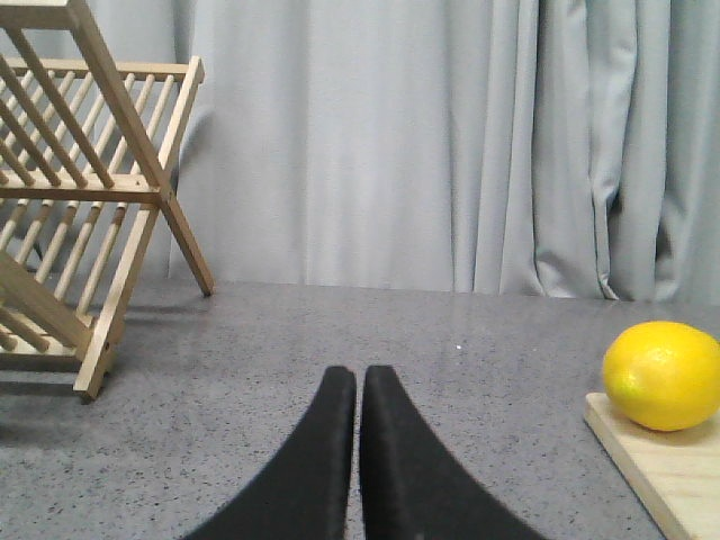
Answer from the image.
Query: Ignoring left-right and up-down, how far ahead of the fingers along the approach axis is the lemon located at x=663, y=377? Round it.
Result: 7 in
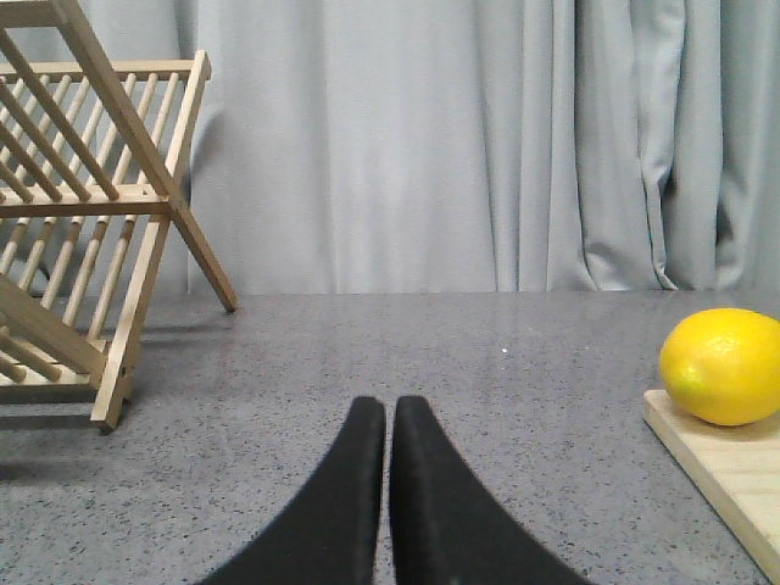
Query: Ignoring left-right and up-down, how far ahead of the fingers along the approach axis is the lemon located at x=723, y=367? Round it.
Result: 7 in
